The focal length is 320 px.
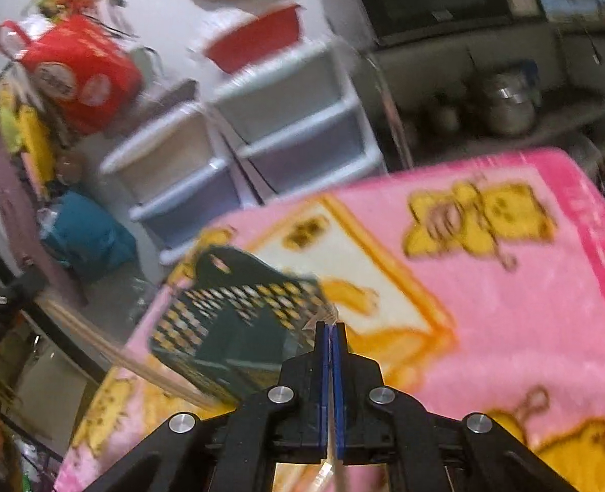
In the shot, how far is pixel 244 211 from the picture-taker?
0.744 meters

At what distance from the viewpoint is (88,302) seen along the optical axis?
3.969ft

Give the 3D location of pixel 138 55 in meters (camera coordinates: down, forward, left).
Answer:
(-0.635, 0.803, 0.561)

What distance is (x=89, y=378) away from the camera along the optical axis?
1383 mm

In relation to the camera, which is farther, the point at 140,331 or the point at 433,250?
the point at 140,331

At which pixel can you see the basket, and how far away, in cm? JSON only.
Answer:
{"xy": [230, 333], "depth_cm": 28.2}

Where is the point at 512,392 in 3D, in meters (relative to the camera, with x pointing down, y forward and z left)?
(0.118, 0.190, -0.166)

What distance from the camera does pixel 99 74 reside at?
0.679 metres

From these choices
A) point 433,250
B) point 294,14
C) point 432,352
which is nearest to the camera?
point 432,352

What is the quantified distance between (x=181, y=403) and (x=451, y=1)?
96.3 centimetres

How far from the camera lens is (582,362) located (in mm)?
168

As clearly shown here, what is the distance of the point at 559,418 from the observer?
0.151 meters

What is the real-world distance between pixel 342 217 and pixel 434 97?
764 mm

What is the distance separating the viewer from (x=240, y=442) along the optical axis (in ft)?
0.179

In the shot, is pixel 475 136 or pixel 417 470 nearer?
pixel 417 470

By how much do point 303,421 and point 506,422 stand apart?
8.42 inches

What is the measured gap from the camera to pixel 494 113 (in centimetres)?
75.9

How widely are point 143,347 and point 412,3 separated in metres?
0.932
